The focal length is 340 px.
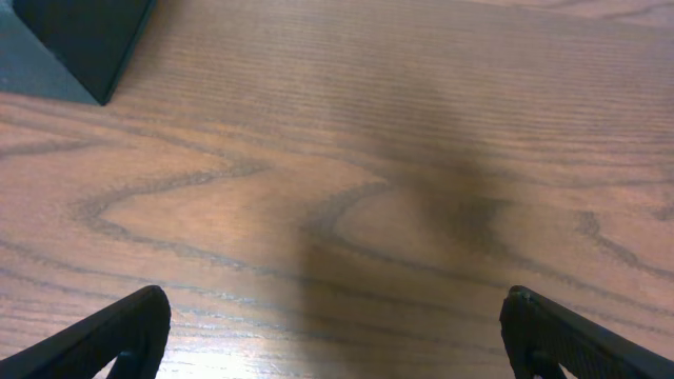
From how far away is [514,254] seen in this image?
210 millimetres

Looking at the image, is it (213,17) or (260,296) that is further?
(213,17)

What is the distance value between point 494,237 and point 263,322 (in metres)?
0.148

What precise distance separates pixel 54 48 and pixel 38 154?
72 millimetres

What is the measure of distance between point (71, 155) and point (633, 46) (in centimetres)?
43.2

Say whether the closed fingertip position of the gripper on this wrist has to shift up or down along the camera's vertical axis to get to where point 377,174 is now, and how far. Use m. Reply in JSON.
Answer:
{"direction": "up", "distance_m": 0.044}

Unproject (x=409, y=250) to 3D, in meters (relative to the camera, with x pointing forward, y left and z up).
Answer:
(0.208, -0.046, -0.038)

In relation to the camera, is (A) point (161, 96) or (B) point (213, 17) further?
(B) point (213, 17)

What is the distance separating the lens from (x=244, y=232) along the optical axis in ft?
0.675

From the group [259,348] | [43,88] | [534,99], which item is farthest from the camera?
[534,99]

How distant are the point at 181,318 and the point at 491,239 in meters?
0.188

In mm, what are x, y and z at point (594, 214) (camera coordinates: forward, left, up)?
(223, -172, -17)

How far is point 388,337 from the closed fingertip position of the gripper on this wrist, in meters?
0.110

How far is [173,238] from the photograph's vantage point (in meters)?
0.202

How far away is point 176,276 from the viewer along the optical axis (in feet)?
0.637

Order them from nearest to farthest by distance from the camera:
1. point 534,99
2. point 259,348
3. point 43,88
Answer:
point 259,348 → point 43,88 → point 534,99

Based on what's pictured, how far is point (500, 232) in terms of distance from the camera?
0.215 meters

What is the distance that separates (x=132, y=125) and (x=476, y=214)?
0.234 meters

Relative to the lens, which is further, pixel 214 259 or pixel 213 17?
pixel 213 17

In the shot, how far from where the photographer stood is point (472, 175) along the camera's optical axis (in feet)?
0.750

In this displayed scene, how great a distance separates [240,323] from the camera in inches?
7.36

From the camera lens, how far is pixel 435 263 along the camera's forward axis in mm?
205

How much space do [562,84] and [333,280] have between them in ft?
0.758

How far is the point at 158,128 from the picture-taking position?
0.747ft

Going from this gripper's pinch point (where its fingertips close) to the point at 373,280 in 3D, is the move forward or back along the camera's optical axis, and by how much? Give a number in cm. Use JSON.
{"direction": "forward", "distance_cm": 10.5}

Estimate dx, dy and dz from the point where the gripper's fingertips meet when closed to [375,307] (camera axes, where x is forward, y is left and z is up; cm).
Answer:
(9.9, -2.4, -3.3)

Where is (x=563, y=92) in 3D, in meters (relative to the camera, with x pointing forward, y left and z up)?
(0.259, -0.176, 0.073)
